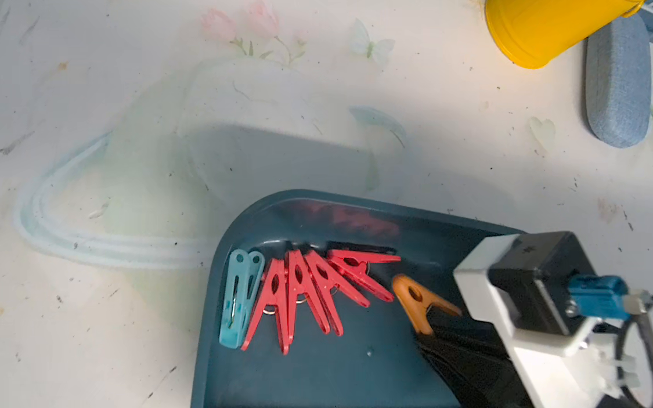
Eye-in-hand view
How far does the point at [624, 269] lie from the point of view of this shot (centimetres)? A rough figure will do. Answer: Its depth is about 40 centimetres.
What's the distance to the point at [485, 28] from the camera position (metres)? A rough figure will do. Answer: The point at [485, 28] sits about 0.39 metres away.
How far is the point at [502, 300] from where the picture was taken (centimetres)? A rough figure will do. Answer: It's 17 centimetres away.
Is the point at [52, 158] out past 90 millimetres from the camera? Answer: yes
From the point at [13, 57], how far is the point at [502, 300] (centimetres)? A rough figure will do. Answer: roughly 30 centimetres
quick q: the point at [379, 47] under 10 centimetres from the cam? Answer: no
